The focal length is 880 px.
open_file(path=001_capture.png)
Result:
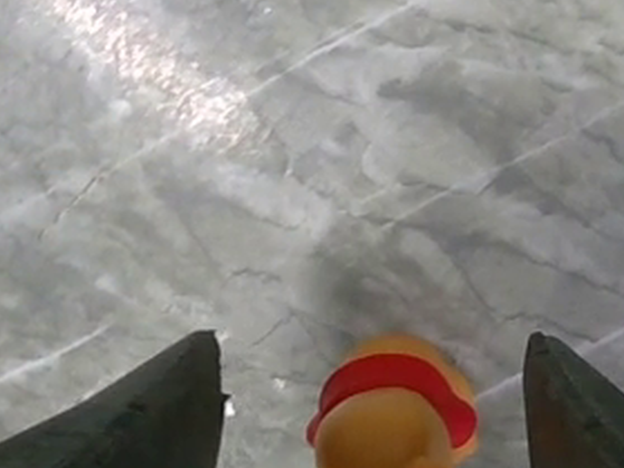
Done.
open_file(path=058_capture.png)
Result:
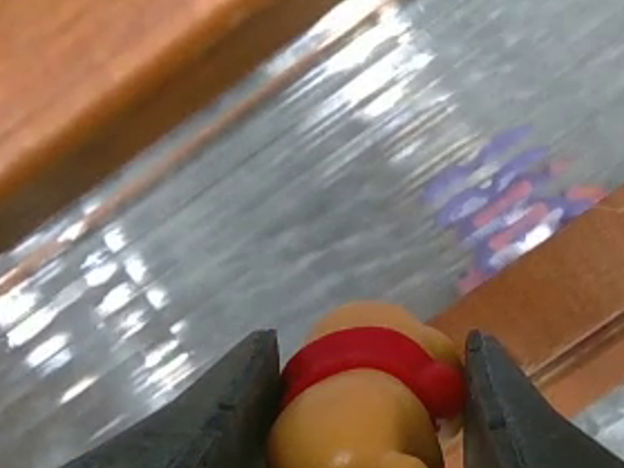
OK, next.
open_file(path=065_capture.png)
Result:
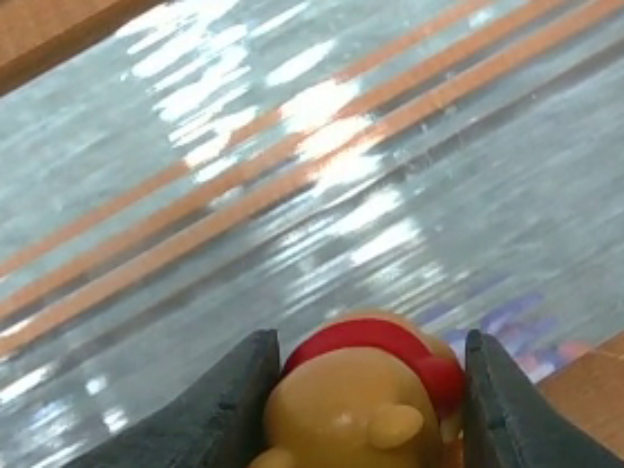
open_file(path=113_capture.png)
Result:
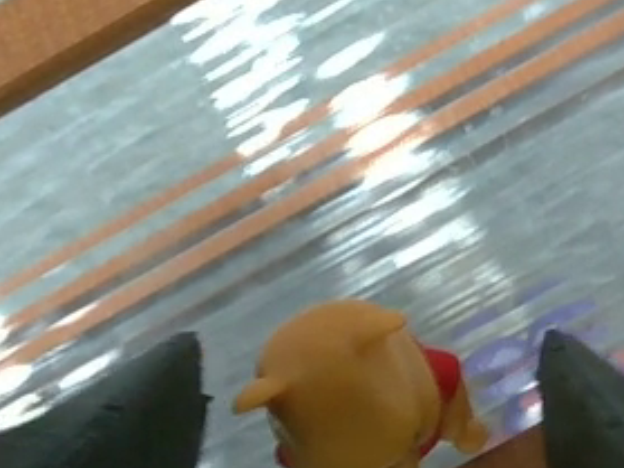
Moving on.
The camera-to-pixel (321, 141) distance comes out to 0.335 meters.
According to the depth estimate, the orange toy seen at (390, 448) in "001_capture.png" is 0.140 meters from the camera.
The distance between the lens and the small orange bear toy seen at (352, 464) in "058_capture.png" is 0.122 meters.
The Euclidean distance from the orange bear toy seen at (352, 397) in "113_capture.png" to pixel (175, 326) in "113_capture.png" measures 0.215 meters.
